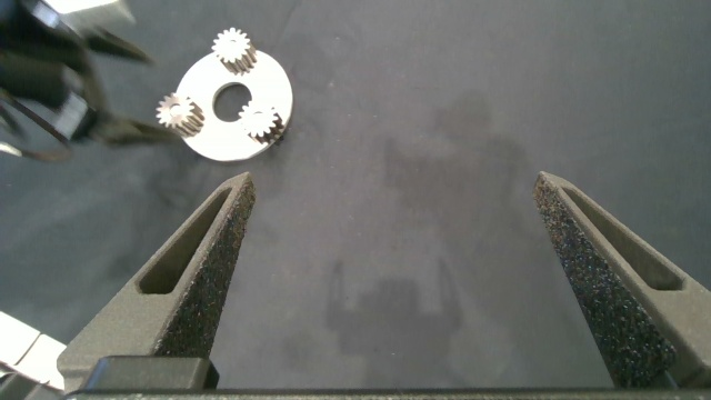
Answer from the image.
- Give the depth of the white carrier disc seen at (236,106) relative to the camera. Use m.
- 0.416 m
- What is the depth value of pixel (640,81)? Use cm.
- 38.2 cm
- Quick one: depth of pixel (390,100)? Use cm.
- 40.2 cm
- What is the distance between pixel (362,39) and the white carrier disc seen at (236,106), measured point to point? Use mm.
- 166 mm
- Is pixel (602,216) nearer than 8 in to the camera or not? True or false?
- true
